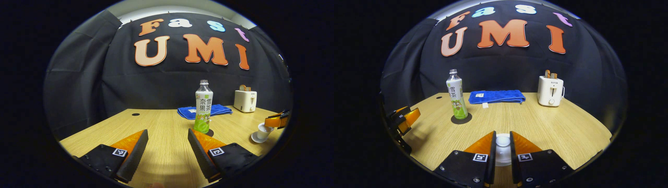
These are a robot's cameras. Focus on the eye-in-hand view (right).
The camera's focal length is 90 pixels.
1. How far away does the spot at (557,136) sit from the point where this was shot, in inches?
7.4 inches
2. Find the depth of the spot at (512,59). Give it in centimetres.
54.3 centimetres
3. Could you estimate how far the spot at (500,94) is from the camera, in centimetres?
55.6 centimetres
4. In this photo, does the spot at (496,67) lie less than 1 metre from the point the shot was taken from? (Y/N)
Y
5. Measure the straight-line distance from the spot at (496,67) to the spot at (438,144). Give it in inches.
23.5 inches
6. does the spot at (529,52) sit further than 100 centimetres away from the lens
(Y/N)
N
